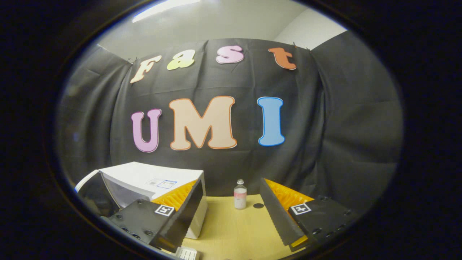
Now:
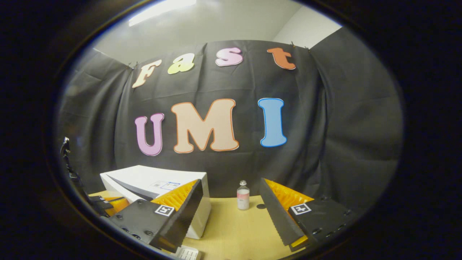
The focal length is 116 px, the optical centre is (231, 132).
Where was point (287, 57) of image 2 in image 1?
[288, 57]
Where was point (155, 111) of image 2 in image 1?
[152, 107]
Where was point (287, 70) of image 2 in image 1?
[287, 70]
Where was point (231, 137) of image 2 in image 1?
[229, 135]
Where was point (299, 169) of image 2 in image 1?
[296, 169]
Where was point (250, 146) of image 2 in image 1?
[248, 145]
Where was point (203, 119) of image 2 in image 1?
[201, 116]
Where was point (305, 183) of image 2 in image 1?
[301, 184]
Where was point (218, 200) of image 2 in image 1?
[215, 199]
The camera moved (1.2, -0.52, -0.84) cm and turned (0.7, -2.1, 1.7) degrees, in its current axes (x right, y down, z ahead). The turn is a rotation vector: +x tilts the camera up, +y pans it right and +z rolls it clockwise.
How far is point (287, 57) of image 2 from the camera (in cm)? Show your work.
Same point in image 1: (288, 57)
Lens distortion: too large to triangulate
Estimated depth ≈ 62.5 cm
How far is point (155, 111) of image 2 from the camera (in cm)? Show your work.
Same point in image 1: (152, 107)
Lens distortion: too large to triangulate
Estimated depth ≈ 62.3 cm
